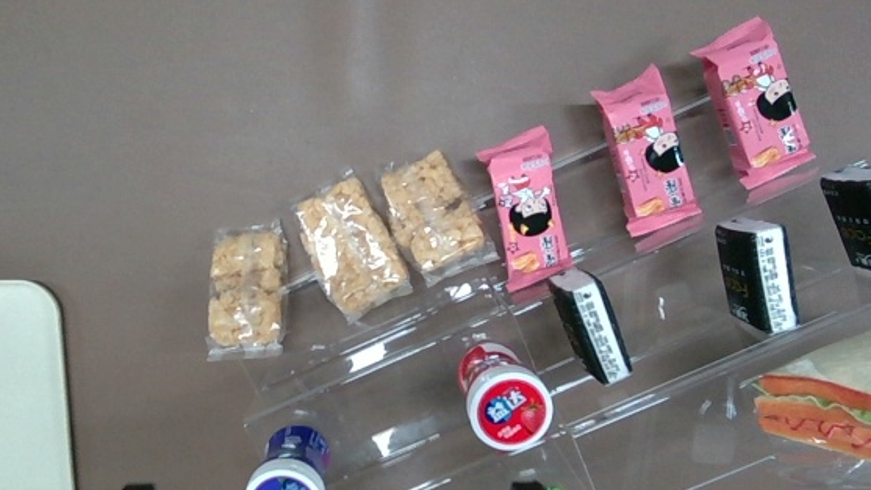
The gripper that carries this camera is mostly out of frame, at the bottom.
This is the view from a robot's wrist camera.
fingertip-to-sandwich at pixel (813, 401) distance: 35.4 centimeters
